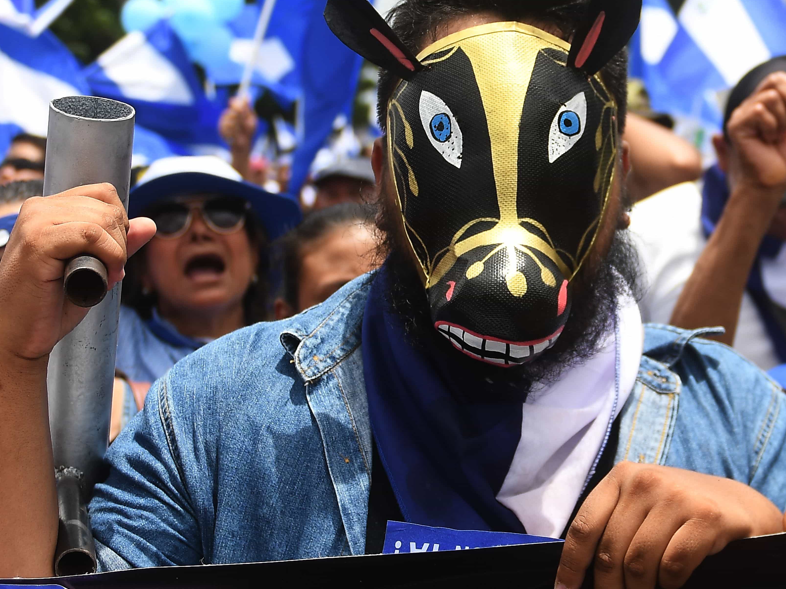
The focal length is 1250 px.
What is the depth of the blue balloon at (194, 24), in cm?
656.2
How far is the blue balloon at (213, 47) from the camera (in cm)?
668.4
